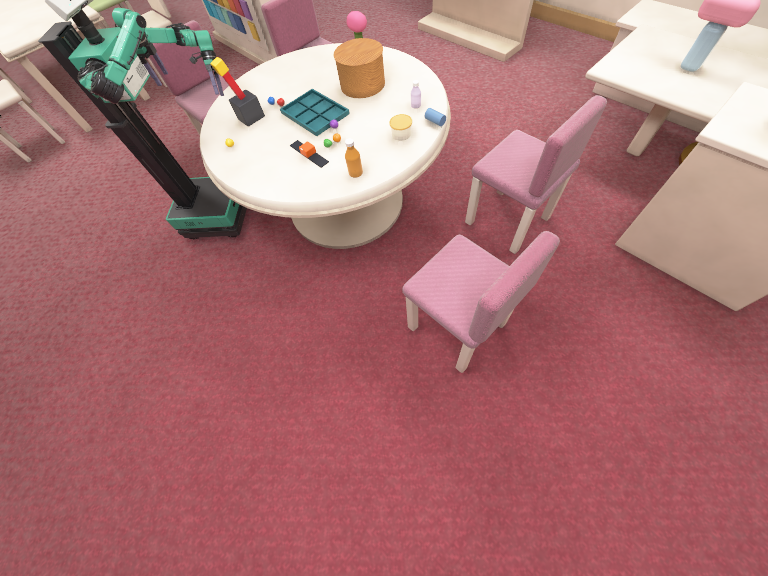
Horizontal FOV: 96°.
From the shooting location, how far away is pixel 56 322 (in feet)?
7.555

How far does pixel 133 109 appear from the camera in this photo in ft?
6.208

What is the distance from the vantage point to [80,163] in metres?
3.112

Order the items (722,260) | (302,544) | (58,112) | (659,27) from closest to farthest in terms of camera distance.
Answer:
(302,544), (722,260), (659,27), (58,112)

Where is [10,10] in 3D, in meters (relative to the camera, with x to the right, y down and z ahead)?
(-3.295, -2.448, 3.046)

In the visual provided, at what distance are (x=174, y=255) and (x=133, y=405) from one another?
1046 mm

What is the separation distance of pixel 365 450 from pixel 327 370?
1.561 ft

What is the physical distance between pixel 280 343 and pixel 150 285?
3.570 ft

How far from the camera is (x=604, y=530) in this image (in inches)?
59.59

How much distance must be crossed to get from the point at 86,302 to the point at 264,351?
54.29 inches

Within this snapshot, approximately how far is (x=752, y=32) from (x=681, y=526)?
3.038 m

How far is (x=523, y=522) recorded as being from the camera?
1553 millimetres

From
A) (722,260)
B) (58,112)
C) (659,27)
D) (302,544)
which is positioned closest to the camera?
(302,544)

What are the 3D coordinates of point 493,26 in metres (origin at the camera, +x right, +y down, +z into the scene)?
(1.063, -2.538, 3.351)

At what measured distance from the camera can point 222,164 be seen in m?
1.782

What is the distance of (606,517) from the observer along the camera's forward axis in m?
1.535

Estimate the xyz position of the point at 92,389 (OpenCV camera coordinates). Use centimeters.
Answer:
(-172.9, 60.2, 204.9)

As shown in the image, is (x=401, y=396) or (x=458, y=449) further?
(x=401, y=396)

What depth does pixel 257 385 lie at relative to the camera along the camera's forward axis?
197.0 cm

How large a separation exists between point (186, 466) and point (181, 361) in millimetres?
597

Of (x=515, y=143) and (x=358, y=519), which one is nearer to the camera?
(x=358, y=519)

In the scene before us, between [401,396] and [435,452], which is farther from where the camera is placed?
[401,396]

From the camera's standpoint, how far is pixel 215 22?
3732mm
